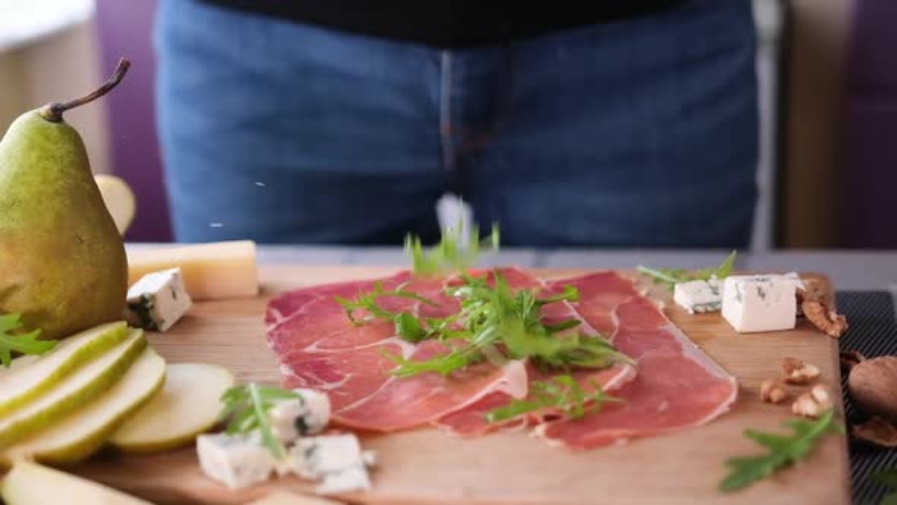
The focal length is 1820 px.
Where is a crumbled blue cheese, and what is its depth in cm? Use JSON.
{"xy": [332, 463], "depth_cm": 77.0}
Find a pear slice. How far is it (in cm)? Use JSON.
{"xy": [177, 409], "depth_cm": 81.3}
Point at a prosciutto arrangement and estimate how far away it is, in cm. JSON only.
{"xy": [494, 382], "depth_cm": 83.2}
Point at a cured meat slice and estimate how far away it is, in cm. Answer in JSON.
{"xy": [367, 352], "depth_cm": 89.5}
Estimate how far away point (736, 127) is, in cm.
124.7
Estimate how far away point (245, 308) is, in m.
0.99
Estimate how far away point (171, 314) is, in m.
0.96
